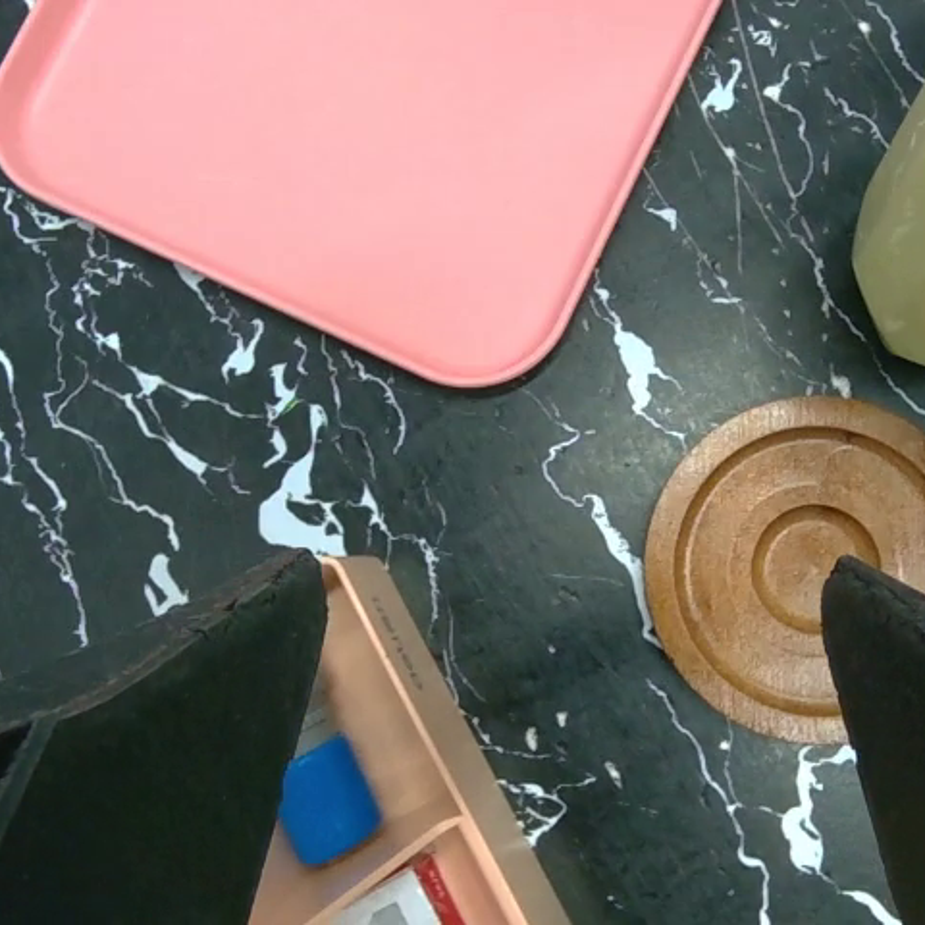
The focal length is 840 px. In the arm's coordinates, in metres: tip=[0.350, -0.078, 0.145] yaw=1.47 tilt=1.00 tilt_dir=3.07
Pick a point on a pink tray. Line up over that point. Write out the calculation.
Pink tray: pixel (369, 155)
Where the gripper would land: (594, 571)
Error right in the image ≈ -0.079 m
Error up in the image ≈ 0.144 m
Image right, in the arm's axes = (cos(yaw), sin(yaw)) = (cos(1.47), sin(1.47)) = (0.101, 0.995)
Image up, in the arm's axes = (-sin(yaw), cos(yaw)) = (-0.995, 0.101)
Move = error right * image right + error up * image up = -0.079 * (0.101, 0.995) + 0.144 * (-0.995, 0.101) = (-0.151, -0.064) m
Target = tip + move = (0.350, -0.078) + (-0.151, -0.064) = (0.199, -0.142) m
Length of the move = sqrt((-0.151)^2 + (-0.064)^2) = 0.164 m
Lined up to begin with (within 0.02 m)? 0.164 >= 0.02, so no
